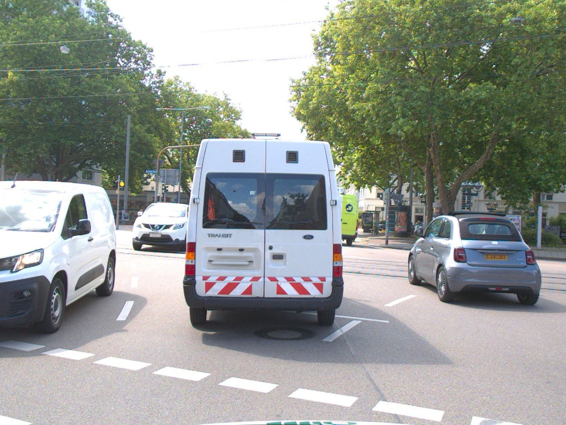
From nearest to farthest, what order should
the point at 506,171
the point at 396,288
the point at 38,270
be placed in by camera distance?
the point at 38,270
the point at 396,288
the point at 506,171

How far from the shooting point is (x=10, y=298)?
643cm

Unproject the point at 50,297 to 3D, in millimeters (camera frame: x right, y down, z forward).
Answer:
(-2757, 957, 6765)

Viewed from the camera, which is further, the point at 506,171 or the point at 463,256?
the point at 506,171

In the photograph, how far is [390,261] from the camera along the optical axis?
17987mm

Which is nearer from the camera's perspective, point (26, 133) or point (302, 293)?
point (302, 293)

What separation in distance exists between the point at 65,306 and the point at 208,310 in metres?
1.77

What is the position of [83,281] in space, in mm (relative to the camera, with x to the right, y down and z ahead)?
(-2736, 897, 7838)

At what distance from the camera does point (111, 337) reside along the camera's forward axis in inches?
266

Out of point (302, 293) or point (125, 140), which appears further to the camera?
point (125, 140)

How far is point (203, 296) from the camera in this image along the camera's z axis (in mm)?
6667

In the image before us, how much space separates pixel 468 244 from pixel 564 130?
102ft

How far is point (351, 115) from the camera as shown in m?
39.5

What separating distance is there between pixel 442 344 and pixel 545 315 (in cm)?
316

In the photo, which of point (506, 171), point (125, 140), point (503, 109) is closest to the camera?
point (503, 109)

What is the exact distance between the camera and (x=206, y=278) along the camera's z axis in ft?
21.6

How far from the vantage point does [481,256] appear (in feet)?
31.3

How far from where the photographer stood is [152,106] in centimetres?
5696

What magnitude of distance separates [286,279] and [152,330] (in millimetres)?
1810

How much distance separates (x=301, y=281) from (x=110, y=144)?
47942 mm

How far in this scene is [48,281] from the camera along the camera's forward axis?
670 cm

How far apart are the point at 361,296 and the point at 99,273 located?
454 centimetres

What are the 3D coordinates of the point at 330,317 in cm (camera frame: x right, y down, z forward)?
(60, 127, 727)
